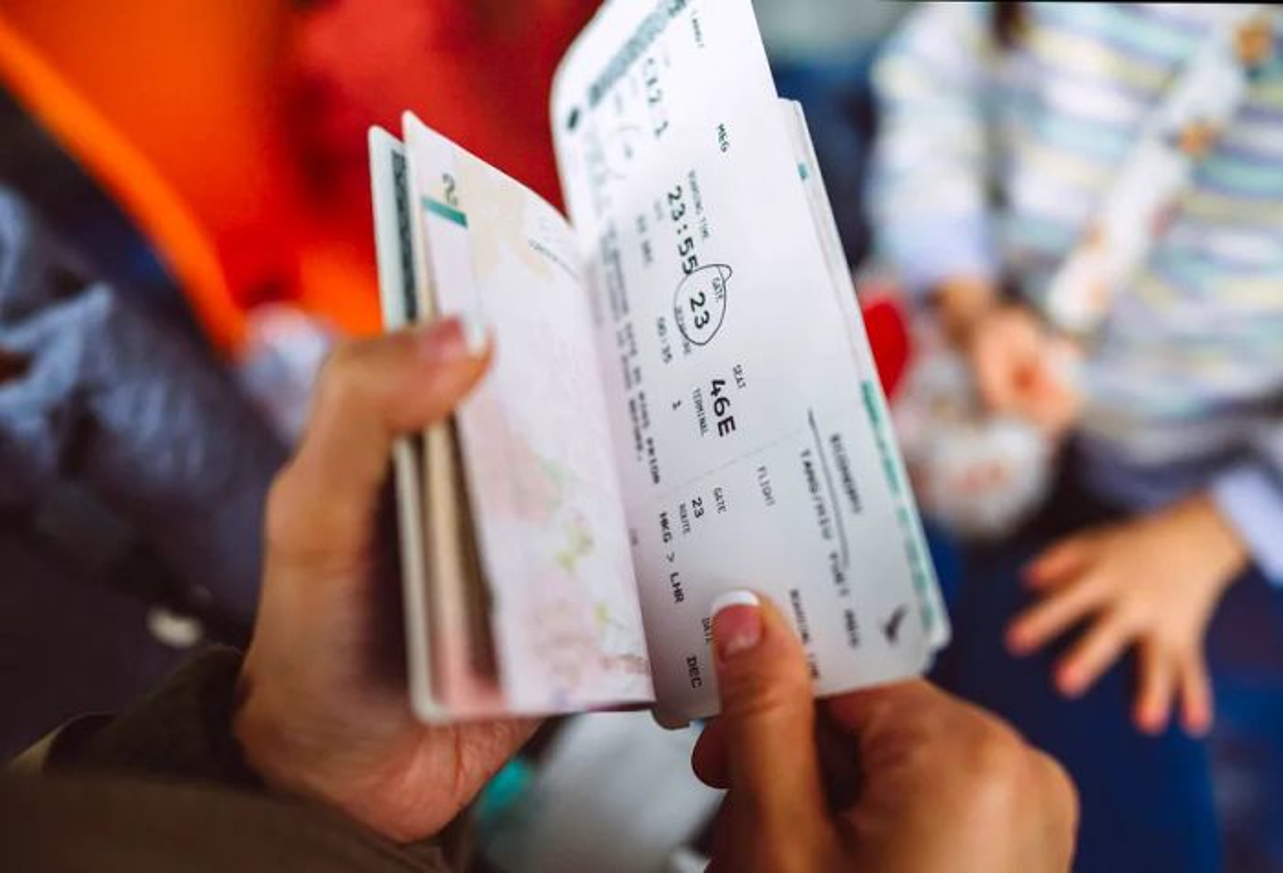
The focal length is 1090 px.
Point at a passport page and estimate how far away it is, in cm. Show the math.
Position in the image: (530, 441)
Opposite edges: (453, 143), (585, 705)
Apparent size = sqrt((585 - 453)^2 + (705 - 143)^2) = 577 px
Actual size ≈ 12.0 cm
Depth = focal length * actual size / apparent size = 1090 * 12.0 / 577 = 22.7 cm
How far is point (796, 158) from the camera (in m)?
0.22
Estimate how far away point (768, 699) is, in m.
0.23
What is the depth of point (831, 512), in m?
0.22
